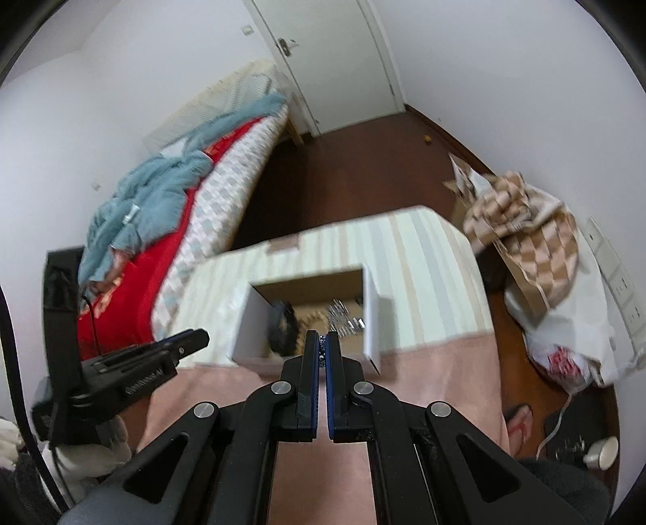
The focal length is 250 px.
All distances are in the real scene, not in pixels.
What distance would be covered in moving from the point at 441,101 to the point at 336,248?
4.734 ft

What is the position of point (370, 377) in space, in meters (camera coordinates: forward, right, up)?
(0.289, 0.061, -0.129)

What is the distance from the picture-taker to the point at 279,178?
1.803m

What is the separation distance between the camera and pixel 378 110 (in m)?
1.944

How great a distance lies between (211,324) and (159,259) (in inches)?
12.84

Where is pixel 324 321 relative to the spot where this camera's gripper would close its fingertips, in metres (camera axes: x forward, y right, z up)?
(0.234, 0.003, -0.033)

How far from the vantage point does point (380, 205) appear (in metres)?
1.199

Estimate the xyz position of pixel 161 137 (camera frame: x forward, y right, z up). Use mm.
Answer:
(1874, -1644, 1402)

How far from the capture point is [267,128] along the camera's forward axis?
1294mm

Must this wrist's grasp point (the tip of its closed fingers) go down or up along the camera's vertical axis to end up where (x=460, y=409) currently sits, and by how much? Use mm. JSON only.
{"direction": "down", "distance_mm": 118}

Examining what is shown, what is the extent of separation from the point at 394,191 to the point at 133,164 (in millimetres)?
2691

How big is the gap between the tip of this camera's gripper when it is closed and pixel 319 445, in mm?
214

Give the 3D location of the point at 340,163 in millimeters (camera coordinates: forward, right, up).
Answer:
(1617, 136, 775)

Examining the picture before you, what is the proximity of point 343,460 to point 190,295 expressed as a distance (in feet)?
1.555

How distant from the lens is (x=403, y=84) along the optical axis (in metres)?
1.649

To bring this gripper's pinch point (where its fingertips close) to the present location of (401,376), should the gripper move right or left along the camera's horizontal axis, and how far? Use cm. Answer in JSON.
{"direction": "right", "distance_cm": 9.7}

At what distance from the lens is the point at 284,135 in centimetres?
211.4

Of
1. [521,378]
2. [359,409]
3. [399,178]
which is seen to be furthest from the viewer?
[399,178]

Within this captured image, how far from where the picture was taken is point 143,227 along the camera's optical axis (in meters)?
0.699

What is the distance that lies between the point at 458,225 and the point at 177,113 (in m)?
2.514

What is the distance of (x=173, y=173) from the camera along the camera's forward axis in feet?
2.960

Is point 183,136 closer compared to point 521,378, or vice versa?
point 521,378

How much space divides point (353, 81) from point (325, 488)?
2.494m

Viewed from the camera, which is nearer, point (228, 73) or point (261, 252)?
point (261, 252)

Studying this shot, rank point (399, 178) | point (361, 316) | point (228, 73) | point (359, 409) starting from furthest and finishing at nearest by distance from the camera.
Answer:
point (228, 73) → point (399, 178) → point (361, 316) → point (359, 409)

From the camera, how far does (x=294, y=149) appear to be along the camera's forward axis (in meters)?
2.113

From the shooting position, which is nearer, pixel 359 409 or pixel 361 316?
pixel 359 409
